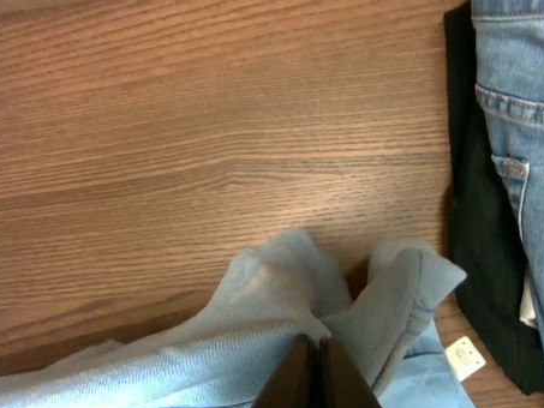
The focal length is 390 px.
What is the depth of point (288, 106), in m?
0.315
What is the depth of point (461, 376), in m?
0.293
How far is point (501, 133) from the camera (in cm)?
21.9
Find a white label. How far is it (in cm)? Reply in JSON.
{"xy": [465, 358], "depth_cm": 29.4}
